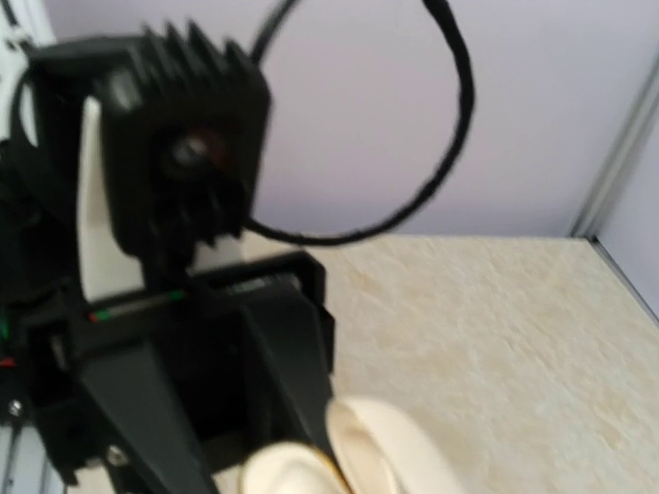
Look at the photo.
The depth of the point at [211, 120] is 104 mm.
When the point at [86, 340] and the point at [551, 240] are compared by distance to the camera, the closer is the point at [86, 340].
Relative to the camera, the point at [396, 394] sits at a depth of 505 mm.
The point at [86, 46] sits 180 mm from the camera.
